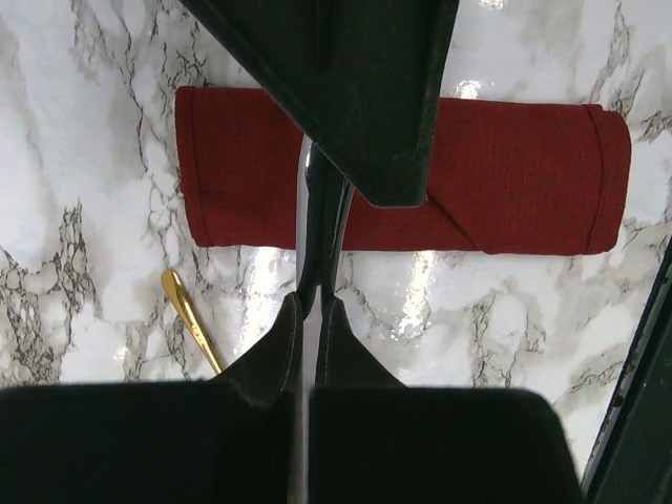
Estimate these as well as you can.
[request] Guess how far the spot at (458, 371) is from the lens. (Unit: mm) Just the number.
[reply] 283
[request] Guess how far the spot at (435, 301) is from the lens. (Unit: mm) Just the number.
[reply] 272
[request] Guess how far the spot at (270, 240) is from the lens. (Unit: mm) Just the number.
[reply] 237
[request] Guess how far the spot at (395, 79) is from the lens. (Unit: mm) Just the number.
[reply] 81
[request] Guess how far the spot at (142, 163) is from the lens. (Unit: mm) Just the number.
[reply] 246
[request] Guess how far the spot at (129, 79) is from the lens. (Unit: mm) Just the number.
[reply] 237
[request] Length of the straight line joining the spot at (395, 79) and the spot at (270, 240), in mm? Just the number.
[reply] 166
